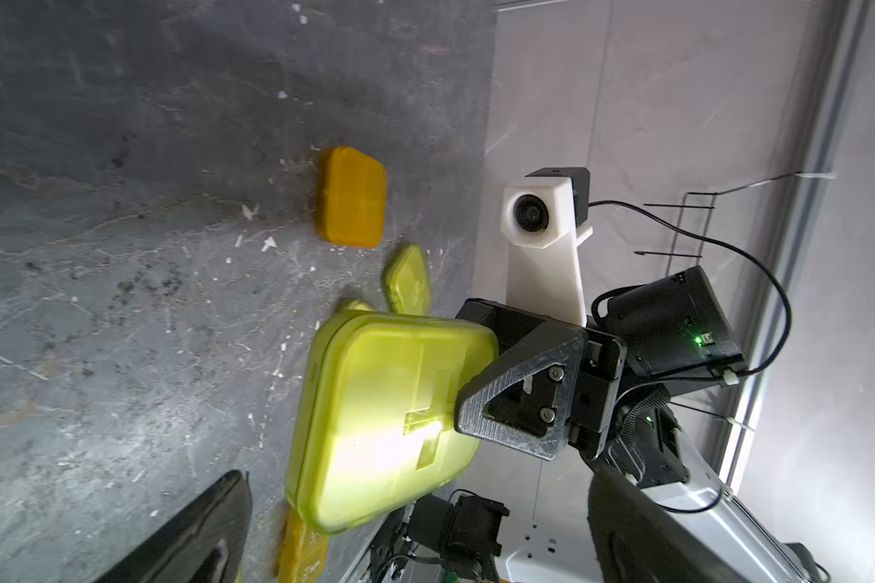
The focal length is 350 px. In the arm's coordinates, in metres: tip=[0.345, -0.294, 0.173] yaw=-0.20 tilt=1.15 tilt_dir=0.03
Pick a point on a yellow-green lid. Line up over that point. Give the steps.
Yellow-green lid: at (380, 448)
Spot straight below the gripper: (336, 461)
Offset right in the picture: about 0.015 m
Offset up in the picture: about -0.004 m
Picture right, in the arm's axes = (cos(yaw), sin(yaw)) = (cos(-0.20), sin(-0.20)) = (0.980, -0.199)
Picture up, in the arm's axes = (-sin(yaw), cos(yaw)) = (0.199, 0.980)
Move = offset right * picture right + offset up * picture up = 0.015 * (0.980, -0.199) + (-0.004) * (0.199, 0.980) = (0.014, -0.007) m
Target = tip + move = (0.345, -0.294) + (0.014, -0.007) = (0.359, -0.301) m
Distance to move = sqrt(0.014^2 + (-0.007)^2) = 0.016 m
Lined up before moving (within 0.02 m)? 0.016 < 0.02, so yes
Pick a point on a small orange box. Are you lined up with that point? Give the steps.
Small orange box: at (353, 188)
Spot straight below the gripper: (336, 461)
Offset right in the picture: about 0.164 m
Offset up in the picture: about 0.081 m
Picture right, in the arm's axes = (cos(yaw), sin(yaw)) = (cos(-0.20), sin(-0.20)) = (0.980, -0.199)
Picture up, in the arm's axes = (-sin(yaw), cos(yaw)) = (0.199, 0.980)
Move = offset right * picture right + offset up * picture up = 0.164 * (0.980, -0.199) + 0.081 * (0.199, 0.980) = (0.177, 0.047) m
Target = tip + move = (0.345, -0.294) + (0.177, 0.047) = (0.522, -0.247) m
Distance to move = sqrt(0.177^2 + 0.047^2) = 0.183 m
Lined up (within 0.02 m)? 0.183 >= 0.02, so no
